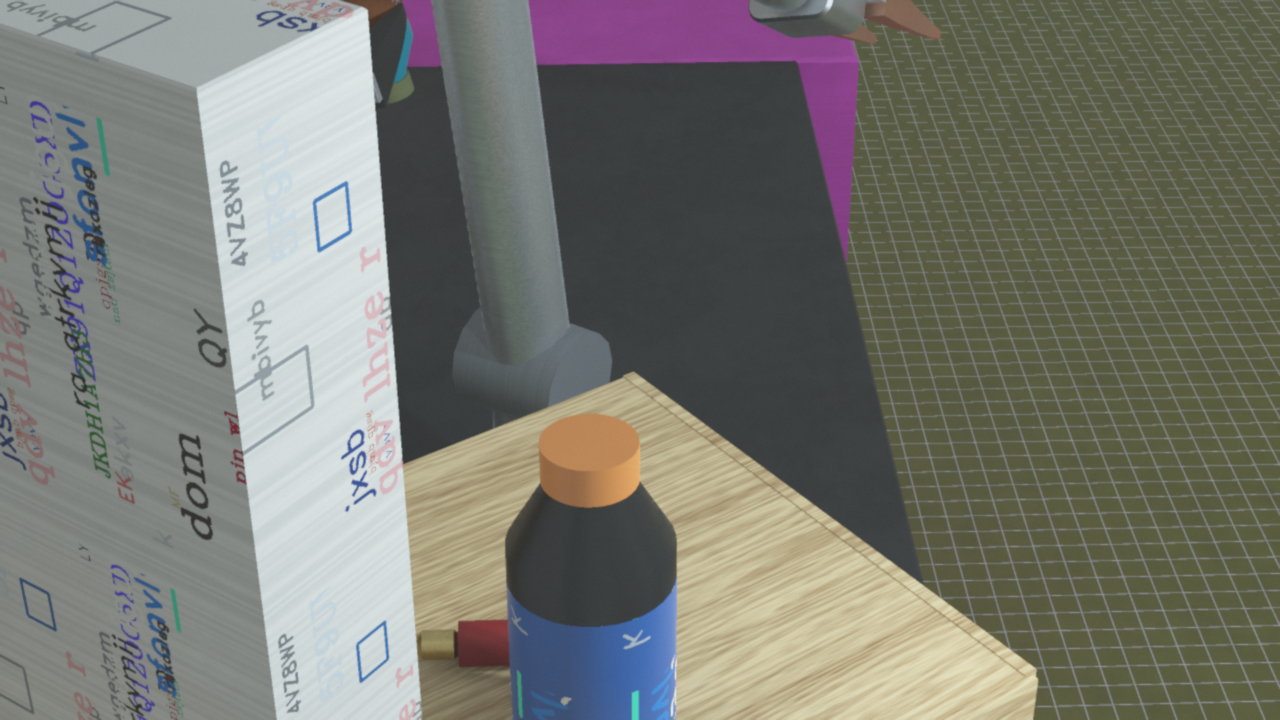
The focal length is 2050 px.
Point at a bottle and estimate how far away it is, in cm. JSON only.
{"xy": [591, 583], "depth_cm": 60.5}
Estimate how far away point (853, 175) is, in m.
3.38
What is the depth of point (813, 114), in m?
1.88
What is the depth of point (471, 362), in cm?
119.8
